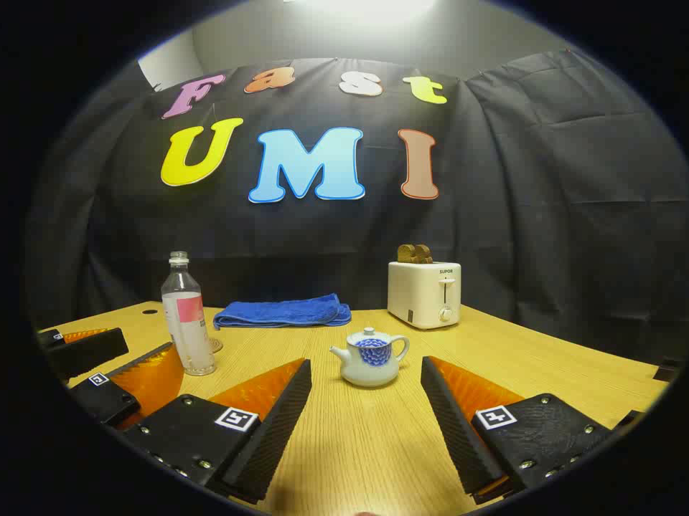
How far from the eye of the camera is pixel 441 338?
40.7 centimetres

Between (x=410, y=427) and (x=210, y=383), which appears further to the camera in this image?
(x=210, y=383)

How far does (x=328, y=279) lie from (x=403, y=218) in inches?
12.53

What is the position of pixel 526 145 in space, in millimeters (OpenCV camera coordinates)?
(646, -483, 532)

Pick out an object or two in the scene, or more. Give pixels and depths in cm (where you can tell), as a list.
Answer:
- white teapot [371,358]: 25.0 cm
- clear plastic water bottle [186,322]
- white toaster [423,292]: 46.2 cm
- folded blue towel [281,312]: 54.8 cm

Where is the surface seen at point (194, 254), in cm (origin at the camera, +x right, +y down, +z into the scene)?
(-48.1, -1.8, 61.4)

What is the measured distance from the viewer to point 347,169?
66.7 cm

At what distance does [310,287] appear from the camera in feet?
2.193

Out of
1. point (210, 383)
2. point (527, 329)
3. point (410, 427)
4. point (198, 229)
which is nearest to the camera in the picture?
point (410, 427)

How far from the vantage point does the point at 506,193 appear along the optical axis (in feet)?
2.050

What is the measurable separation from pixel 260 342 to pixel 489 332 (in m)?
0.484

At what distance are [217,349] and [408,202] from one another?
692mm

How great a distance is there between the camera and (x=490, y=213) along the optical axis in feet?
2.183

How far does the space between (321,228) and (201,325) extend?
1.528 feet

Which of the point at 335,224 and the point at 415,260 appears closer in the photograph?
the point at 415,260

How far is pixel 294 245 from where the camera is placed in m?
0.651

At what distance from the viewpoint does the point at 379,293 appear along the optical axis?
691 mm

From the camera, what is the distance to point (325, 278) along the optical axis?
0.671 meters
